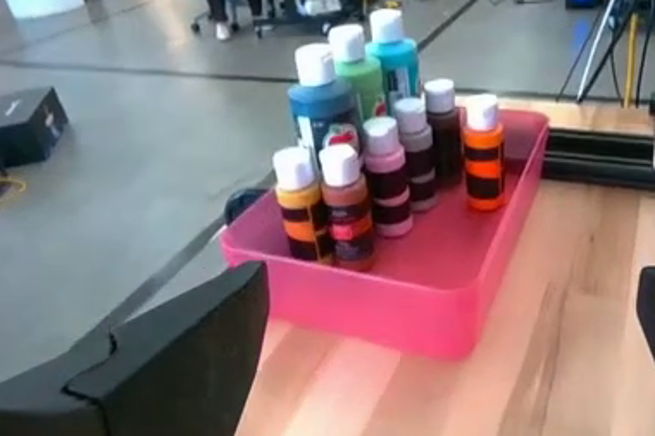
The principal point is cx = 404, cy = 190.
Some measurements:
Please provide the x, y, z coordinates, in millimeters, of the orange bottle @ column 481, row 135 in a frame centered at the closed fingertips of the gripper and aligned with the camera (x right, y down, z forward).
(53, -64, 353)
